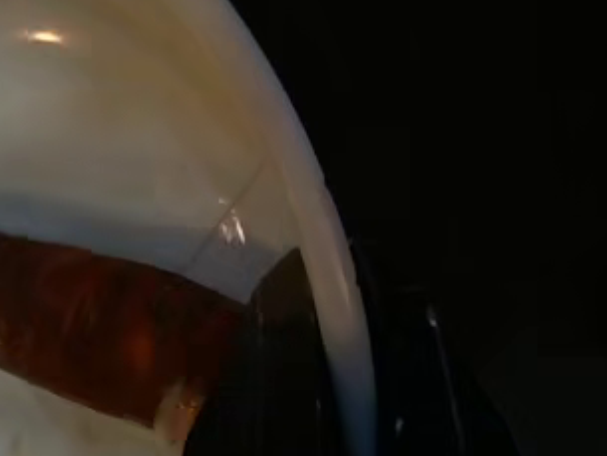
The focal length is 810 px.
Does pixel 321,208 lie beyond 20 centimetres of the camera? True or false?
false
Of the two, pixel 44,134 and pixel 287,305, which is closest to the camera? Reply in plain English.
Looking at pixel 44,134 and pixel 287,305, what sits nearer the lens is pixel 287,305.
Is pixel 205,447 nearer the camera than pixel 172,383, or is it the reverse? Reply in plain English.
Measured from the camera, the closer of pixel 205,447 and pixel 172,383 is pixel 205,447.
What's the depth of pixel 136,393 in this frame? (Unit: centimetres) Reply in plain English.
From the lens, pixel 136,393 is about 11.1 centimetres away.
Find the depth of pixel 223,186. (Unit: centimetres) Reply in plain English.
The camera is separated from pixel 223,186 by 12.0 centimetres.
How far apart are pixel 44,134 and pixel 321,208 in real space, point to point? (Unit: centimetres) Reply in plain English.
A straight line from pixel 44,134 to pixel 321,208 would be 7.1 centimetres long.
